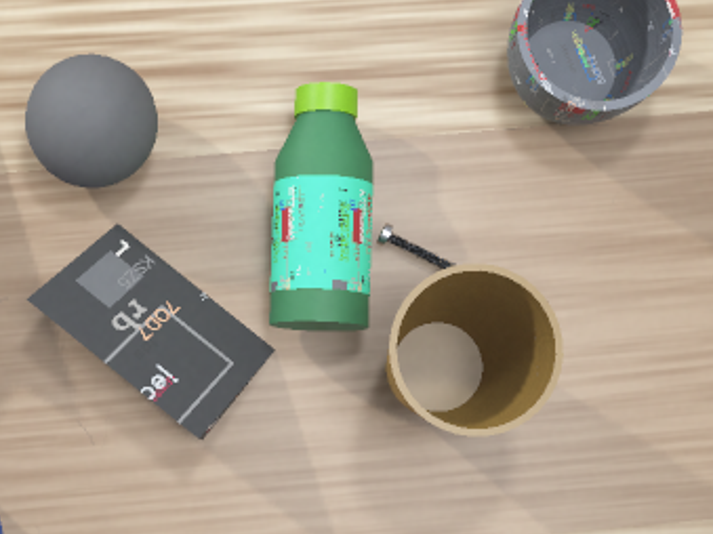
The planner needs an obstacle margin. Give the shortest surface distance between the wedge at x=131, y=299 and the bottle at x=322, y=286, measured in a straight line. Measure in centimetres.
1.2
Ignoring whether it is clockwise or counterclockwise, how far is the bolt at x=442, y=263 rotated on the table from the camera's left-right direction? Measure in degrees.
26
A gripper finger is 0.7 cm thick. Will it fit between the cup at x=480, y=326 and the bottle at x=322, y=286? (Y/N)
Y.
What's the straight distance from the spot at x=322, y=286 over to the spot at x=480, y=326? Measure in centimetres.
8.0
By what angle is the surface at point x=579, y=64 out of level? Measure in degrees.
0
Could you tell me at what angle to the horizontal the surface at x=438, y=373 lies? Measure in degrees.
0
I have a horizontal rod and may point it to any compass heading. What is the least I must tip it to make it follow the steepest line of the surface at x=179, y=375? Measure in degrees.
43
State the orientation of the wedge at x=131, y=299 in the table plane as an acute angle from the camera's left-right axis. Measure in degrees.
38
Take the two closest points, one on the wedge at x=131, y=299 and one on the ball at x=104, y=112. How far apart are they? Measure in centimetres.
2.3
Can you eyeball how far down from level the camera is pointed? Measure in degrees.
80
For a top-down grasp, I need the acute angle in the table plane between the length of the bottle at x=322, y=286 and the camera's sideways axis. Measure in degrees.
88
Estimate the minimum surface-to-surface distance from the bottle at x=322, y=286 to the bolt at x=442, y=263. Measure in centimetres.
0.8
